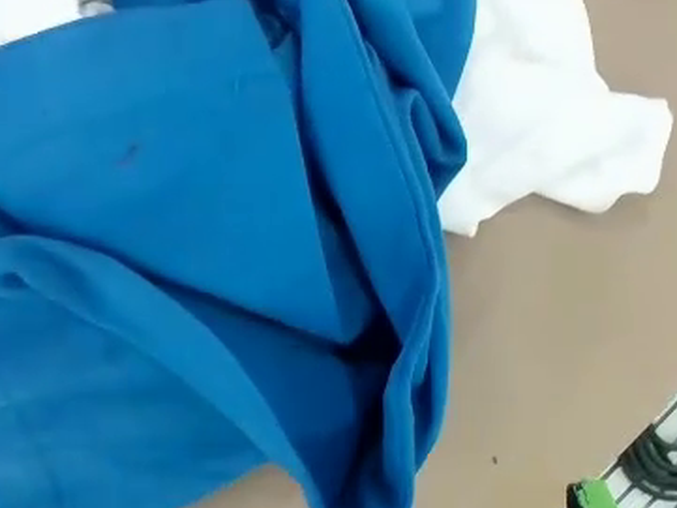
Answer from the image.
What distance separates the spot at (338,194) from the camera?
19.9 cm.

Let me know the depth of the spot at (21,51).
15.0 cm.

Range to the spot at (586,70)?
28.8 cm.

